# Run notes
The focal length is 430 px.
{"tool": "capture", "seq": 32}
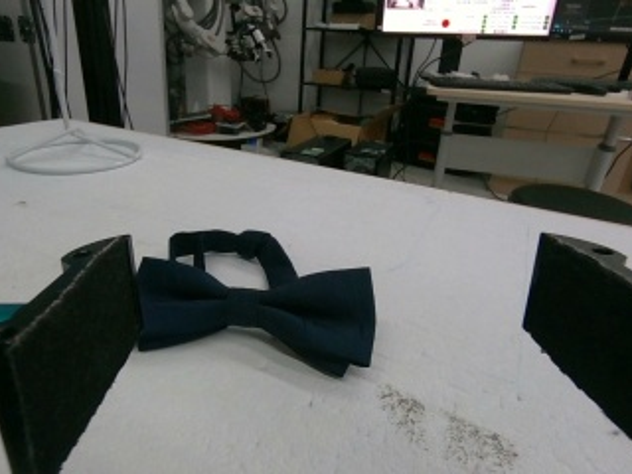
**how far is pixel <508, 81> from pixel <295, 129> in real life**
1.52 m

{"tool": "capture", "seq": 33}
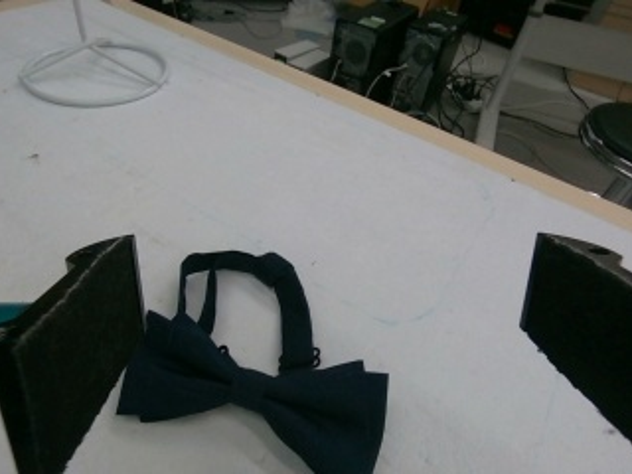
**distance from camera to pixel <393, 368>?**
0.23 m

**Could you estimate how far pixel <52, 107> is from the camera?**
0.36 m

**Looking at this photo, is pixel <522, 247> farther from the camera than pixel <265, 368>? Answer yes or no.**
yes

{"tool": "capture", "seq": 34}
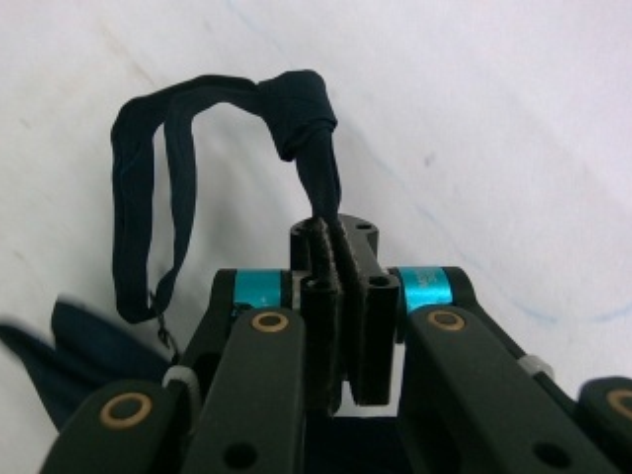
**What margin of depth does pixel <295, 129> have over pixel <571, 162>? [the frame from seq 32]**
1.06 m

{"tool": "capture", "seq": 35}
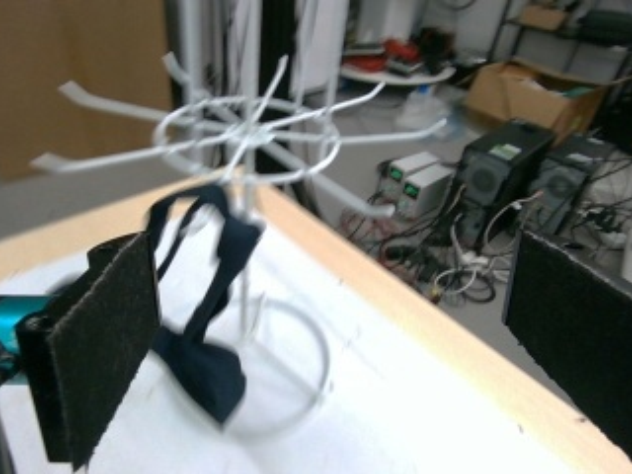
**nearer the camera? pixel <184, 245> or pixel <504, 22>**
pixel <184, 245>

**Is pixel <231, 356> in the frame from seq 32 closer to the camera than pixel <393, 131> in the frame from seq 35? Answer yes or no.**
yes

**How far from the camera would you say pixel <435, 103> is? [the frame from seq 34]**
0.14 m

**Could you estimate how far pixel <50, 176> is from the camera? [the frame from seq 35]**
1.69 m

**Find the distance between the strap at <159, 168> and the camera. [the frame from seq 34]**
0.13 m

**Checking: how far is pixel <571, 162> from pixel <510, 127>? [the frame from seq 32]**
0.63 m

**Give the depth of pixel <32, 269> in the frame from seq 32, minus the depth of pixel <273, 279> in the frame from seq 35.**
-0.20 m

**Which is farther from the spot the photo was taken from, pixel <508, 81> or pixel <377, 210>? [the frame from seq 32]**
pixel <508, 81>

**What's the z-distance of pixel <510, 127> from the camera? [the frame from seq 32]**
2.29 m

